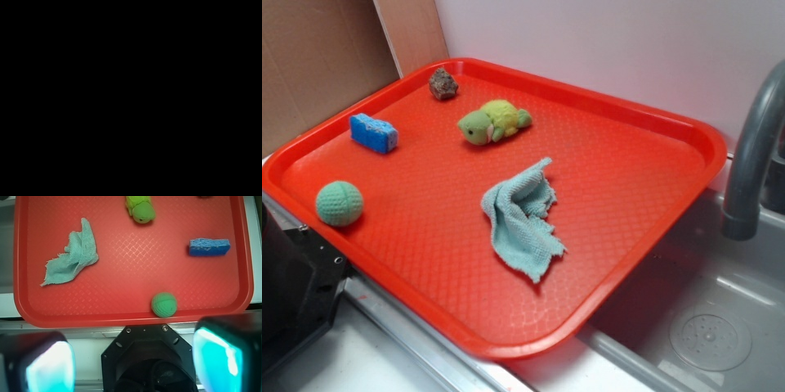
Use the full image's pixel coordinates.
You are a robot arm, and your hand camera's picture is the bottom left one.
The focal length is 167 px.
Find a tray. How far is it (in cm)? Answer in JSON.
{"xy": [133, 274], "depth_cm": 29.0}
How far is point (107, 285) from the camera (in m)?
0.288
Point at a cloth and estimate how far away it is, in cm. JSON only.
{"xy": [73, 258], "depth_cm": 26.5}
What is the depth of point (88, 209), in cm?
29.5
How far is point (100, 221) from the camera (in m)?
0.294
